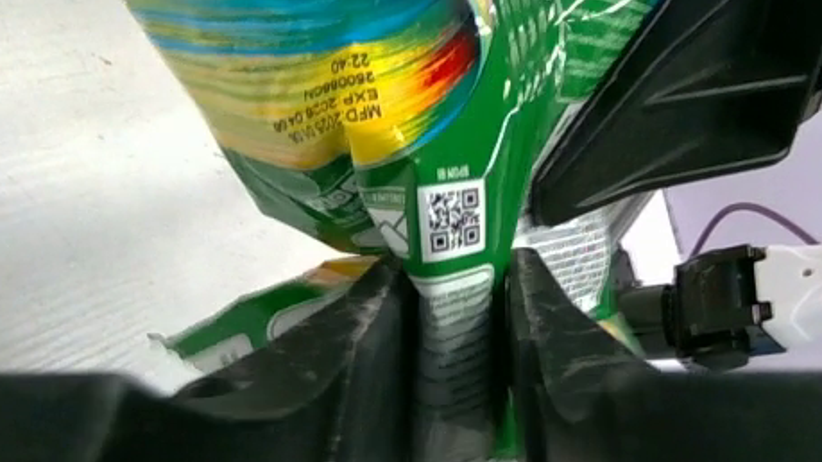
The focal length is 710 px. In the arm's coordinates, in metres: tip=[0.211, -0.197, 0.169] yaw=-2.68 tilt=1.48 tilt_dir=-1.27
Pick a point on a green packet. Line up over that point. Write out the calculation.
Green packet: at (385, 27)
Going straight down, the gripper lands at: (49, 351)
Error right in the picture: about -0.053 m, after correcting for the viewing angle (in raw pixels, the point is right of the landing spot)
Error up in the picture: about 0.017 m
Picture right, in the arm's axes = (cos(yaw), sin(yaw)) = (cos(-2.68), sin(-2.68)) = (-0.895, -0.445)
Picture up, in the arm's axes = (-sin(yaw), cos(yaw)) = (0.445, -0.895)
Move = error right * picture right + error up * picture up = -0.053 * (-0.895, -0.445) + 0.017 * (0.445, -0.895) = (0.055, 0.008) m
New position = tip + move = (0.211, -0.197) + (0.055, 0.008) = (0.266, -0.189) m
Distance to move = sqrt(0.055^2 + 0.008^2) = 0.056 m
Lined up before the move (within 0.02 m)? 0.056 >= 0.02, so no
